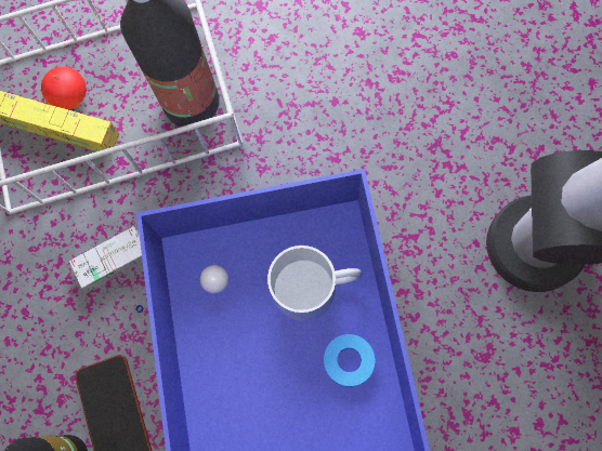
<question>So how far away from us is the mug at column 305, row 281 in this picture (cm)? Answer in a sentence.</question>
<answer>The mug at column 305, row 281 sits 99.0 centimetres from the camera.</answer>
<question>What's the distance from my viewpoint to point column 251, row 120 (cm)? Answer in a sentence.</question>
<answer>The distance from the camera to point column 251, row 120 is 106.5 centimetres.</answer>
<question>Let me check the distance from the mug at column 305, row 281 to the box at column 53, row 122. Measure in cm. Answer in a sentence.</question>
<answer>Measured in 3D, the distance from the mug at column 305, row 281 to the box at column 53, row 122 is 43.7 centimetres.</answer>
